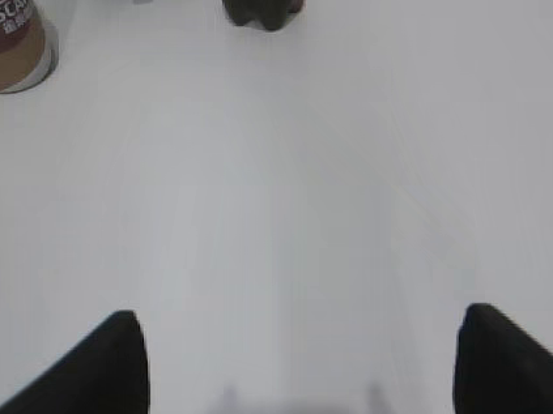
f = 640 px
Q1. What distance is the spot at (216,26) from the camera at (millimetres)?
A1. ~450 millimetres

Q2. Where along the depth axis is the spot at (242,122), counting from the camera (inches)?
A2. ~15.4 inches

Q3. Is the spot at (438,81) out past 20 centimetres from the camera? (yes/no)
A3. Yes

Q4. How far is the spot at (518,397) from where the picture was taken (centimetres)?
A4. ~8.9 centimetres

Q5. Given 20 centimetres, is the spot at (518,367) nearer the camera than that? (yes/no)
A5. Yes

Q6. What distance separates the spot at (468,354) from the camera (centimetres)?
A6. ~10.9 centimetres

